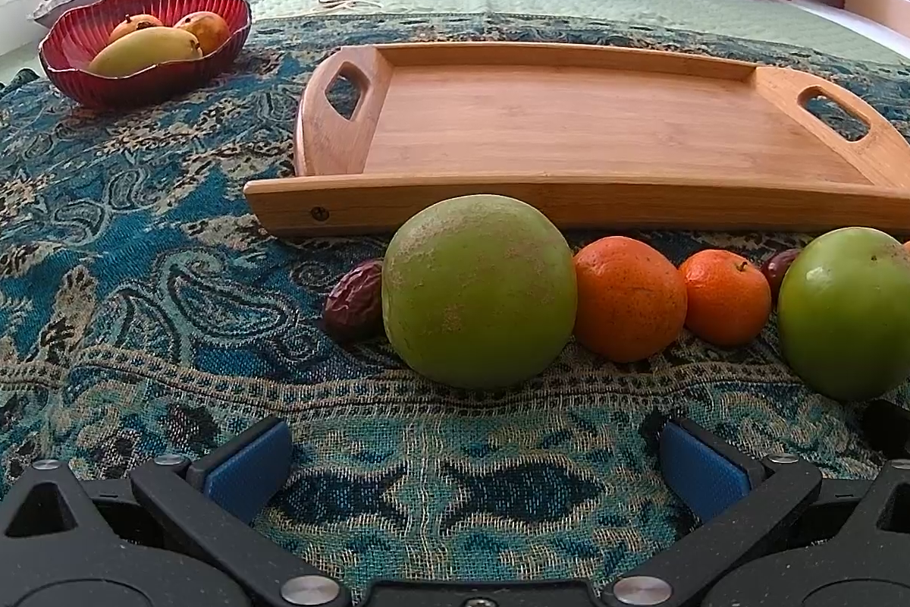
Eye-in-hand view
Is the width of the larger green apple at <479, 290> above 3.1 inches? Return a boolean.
false
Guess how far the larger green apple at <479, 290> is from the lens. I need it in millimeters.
142 millimeters
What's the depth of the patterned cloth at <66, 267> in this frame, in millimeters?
197 millimeters
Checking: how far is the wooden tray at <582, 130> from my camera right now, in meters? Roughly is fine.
0.31 meters
